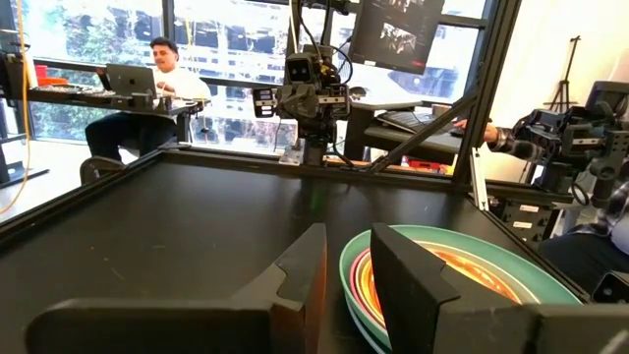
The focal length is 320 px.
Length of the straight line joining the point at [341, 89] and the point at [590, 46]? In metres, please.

3.873 metres.

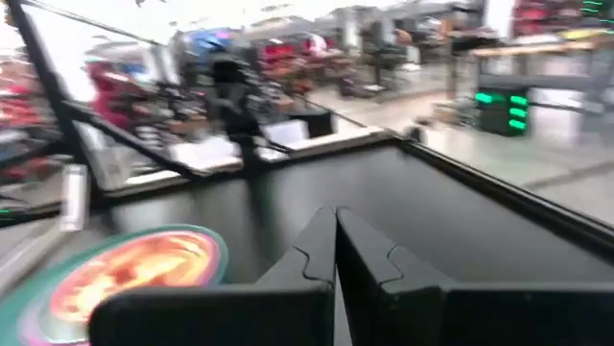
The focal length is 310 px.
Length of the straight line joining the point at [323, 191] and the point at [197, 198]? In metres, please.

0.270 metres.

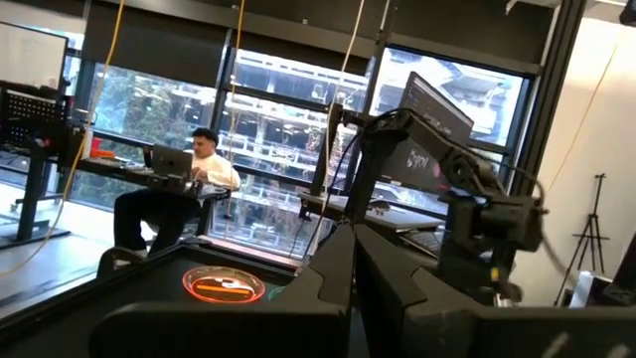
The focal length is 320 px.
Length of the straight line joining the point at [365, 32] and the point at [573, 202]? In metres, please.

2.686 metres.

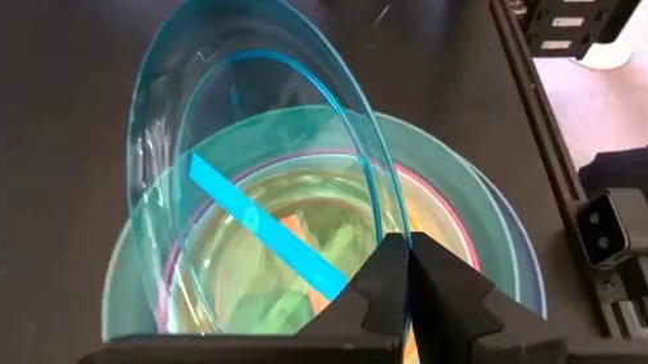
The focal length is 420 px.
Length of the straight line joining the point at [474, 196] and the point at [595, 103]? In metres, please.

1.773 metres.

